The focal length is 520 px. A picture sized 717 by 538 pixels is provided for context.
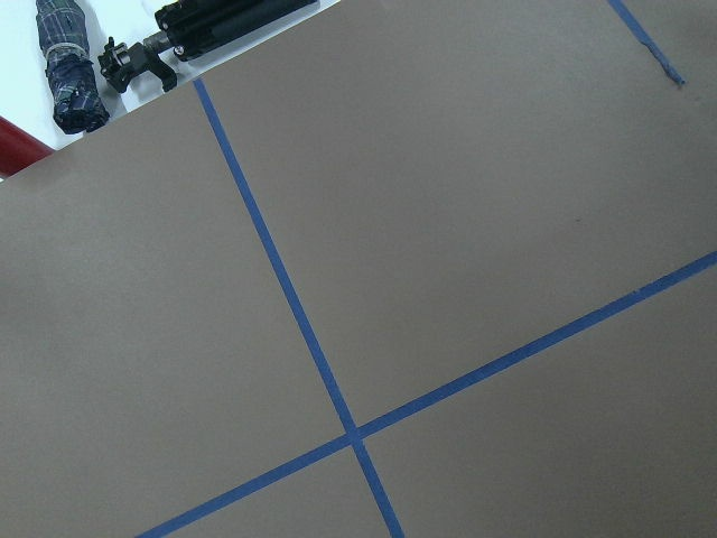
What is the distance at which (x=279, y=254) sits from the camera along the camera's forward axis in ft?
1.619

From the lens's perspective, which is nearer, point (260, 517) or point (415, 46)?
point (260, 517)

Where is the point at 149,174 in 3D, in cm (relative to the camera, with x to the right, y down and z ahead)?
(-21.5, -10.0, 53.5)

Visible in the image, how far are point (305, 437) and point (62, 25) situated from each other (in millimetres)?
607

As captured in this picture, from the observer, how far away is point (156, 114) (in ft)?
1.806

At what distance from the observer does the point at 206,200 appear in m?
0.519

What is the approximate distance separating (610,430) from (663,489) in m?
0.056

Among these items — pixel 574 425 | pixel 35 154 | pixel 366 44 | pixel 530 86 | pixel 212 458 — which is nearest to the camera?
pixel 574 425

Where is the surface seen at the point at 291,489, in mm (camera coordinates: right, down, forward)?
(-57, 185, 444)

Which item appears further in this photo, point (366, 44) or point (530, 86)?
point (366, 44)

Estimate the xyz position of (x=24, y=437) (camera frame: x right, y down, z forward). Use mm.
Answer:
(-317, 157, 491)

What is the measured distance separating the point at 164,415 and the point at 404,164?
1.056 feet

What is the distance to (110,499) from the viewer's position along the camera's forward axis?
0.466 m

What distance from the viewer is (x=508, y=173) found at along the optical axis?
47.6 cm

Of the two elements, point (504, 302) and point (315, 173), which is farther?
point (315, 173)

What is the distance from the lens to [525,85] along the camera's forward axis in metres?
0.493

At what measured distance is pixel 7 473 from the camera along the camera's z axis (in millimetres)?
486

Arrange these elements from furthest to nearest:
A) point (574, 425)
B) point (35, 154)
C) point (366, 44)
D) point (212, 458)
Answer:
1. point (35, 154)
2. point (366, 44)
3. point (212, 458)
4. point (574, 425)

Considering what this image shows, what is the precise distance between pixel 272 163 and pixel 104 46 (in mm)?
361

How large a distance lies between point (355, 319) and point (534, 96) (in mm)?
268

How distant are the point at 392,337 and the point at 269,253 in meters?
0.142

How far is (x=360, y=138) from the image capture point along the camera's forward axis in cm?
50.7

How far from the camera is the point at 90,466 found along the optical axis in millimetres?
475
